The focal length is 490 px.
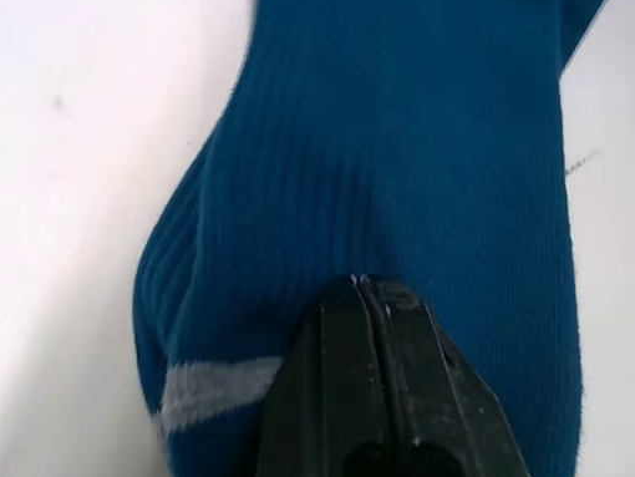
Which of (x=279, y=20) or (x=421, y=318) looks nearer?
(x=421, y=318)

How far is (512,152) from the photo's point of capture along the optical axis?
0.373 ft

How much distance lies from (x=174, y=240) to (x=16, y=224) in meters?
0.034

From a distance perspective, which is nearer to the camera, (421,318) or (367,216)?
(421,318)

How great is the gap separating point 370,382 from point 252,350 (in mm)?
25

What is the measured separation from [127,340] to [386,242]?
52mm

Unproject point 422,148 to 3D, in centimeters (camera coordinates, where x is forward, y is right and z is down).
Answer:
(10.8, 2.3, -2.0)

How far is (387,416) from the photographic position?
6.0 cm

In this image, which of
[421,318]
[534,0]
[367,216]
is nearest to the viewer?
[421,318]

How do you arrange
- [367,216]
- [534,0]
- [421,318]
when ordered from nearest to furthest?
[421,318], [367,216], [534,0]

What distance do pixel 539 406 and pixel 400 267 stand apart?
3.5 centimetres

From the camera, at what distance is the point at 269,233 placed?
8.8 centimetres

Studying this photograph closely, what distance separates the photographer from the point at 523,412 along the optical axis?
0.085 metres

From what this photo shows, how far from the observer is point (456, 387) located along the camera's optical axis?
2.45 inches

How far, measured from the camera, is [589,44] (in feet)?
0.440

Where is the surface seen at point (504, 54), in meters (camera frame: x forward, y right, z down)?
(0.126, 0.048, -0.047)

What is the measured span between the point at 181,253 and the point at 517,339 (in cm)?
6.5

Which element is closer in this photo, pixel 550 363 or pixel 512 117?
pixel 550 363

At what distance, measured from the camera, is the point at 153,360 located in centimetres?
8.4

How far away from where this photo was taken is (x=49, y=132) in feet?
0.348

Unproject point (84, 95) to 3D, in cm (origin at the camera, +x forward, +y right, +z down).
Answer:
(11.0, -5.3, -3.2)

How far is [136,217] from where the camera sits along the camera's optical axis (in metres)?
0.097

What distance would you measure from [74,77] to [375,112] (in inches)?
2.74
